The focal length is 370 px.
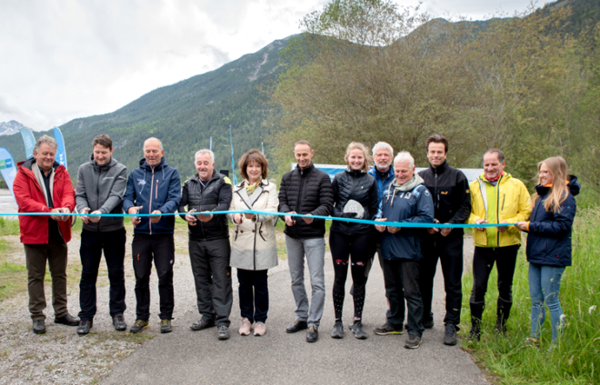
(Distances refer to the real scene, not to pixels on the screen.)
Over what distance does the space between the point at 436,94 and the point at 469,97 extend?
2124 millimetres

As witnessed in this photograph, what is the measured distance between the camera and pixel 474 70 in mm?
18250

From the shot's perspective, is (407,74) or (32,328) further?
(407,74)

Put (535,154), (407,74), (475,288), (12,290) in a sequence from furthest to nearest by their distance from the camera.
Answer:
(535,154) > (407,74) > (12,290) > (475,288)

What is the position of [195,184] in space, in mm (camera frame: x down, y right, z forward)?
(-90, -1222, 4359)

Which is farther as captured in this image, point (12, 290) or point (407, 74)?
point (407, 74)

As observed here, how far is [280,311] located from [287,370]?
64.2 inches

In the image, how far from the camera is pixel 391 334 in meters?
4.12

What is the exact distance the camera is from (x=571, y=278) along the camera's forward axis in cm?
415

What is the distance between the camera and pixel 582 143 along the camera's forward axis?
76.7 feet

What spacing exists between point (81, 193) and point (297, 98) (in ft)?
50.7

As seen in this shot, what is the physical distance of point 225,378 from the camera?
10.3ft

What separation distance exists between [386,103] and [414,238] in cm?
1443

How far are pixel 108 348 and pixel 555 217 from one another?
14.5ft

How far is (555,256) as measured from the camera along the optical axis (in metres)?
3.37

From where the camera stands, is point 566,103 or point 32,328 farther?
point 566,103

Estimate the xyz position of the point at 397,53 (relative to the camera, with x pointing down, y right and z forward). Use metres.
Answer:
(-6.41, 4.49, 17.20)

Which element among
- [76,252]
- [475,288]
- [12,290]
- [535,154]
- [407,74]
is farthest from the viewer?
[535,154]

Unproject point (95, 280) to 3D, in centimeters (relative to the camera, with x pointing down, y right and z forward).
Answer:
(100, -235, 429)

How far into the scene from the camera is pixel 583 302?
3520mm

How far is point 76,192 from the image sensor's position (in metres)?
4.25

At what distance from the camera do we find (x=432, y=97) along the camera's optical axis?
16547mm

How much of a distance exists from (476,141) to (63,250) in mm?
17609
